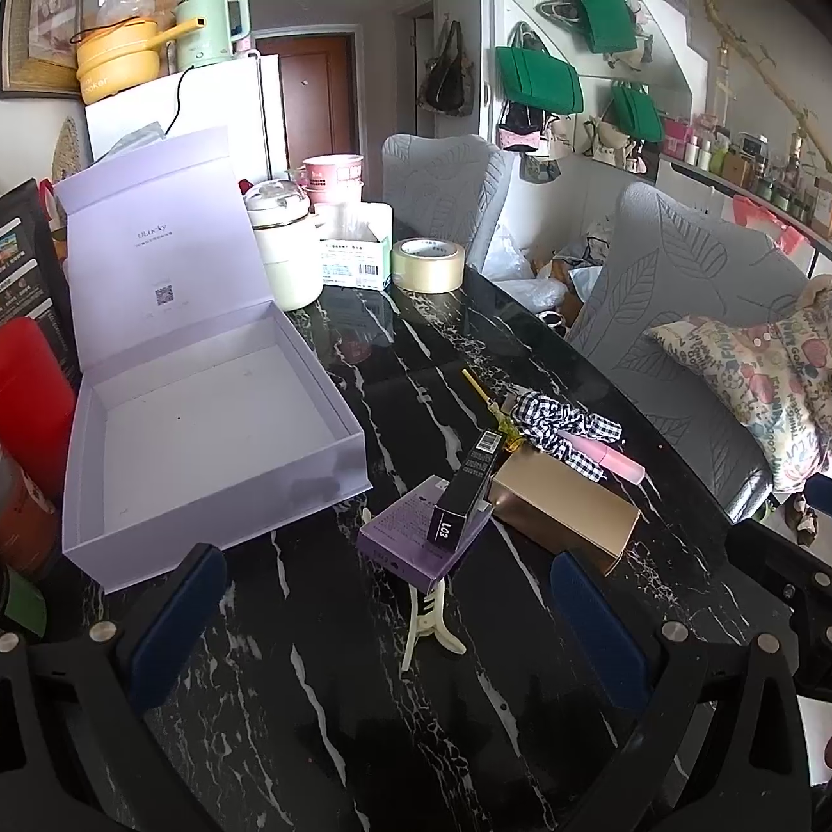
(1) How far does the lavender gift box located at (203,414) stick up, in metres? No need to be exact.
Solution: 0.23 m.
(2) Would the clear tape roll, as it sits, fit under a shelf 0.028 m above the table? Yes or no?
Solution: No.
